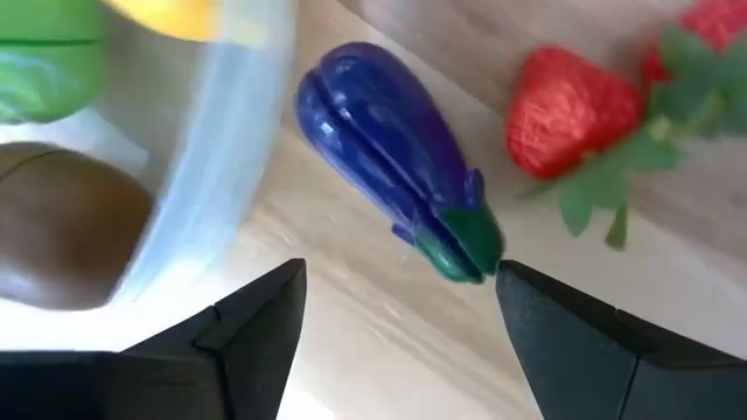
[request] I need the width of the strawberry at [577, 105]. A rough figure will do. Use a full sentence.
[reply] The strawberry at [577, 105] has a width of 1 inch.
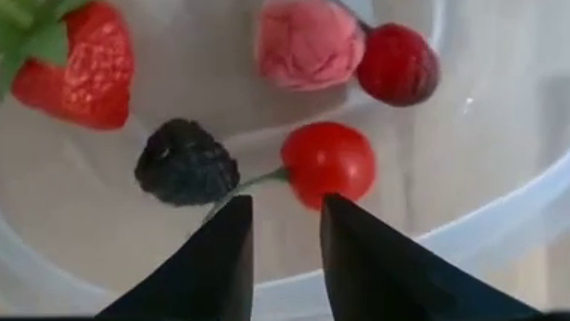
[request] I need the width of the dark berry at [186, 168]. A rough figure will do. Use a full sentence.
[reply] The dark berry at [186, 168] has a width of 1 inch.
